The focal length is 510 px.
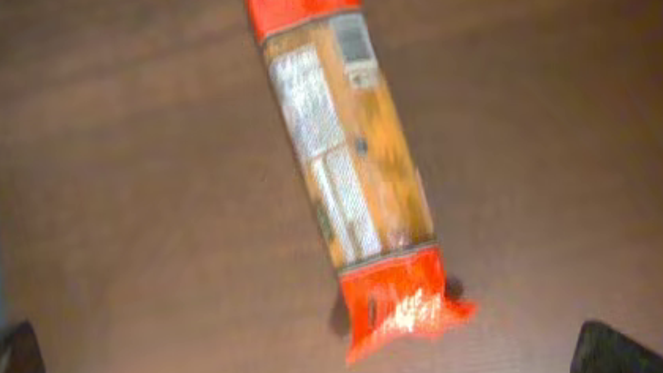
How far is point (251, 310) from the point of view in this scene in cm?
39.0

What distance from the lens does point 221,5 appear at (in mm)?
417

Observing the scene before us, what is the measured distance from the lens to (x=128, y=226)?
40.2cm

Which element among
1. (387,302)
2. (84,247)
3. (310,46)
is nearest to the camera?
(387,302)

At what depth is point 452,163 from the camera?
0.393 metres

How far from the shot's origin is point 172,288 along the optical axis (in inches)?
15.55

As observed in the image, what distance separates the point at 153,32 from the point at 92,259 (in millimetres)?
192

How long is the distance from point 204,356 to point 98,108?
0.217 m

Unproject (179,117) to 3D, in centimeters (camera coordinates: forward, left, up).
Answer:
(40.9, 12.4, 5.6)

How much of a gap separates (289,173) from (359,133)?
0.232 ft

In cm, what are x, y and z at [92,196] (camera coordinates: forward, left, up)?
(40.6, 19.3, -0.8)

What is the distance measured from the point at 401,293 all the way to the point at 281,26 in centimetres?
21.1

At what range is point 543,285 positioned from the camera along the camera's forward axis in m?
0.381

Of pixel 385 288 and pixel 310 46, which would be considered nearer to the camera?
pixel 385 288

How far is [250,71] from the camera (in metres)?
0.410

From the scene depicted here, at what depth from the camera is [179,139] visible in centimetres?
40.7

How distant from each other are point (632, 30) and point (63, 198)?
46.8 centimetres

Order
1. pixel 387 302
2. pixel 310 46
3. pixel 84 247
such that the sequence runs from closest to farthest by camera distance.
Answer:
pixel 387 302 < pixel 310 46 < pixel 84 247

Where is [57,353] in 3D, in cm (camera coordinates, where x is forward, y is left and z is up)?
(39.4, 21.3, -12.9)

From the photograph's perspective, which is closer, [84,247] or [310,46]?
[310,46]

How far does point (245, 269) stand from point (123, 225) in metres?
0.105

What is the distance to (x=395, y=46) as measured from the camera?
405 millimetres

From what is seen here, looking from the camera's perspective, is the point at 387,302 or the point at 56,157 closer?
the point at 387,302
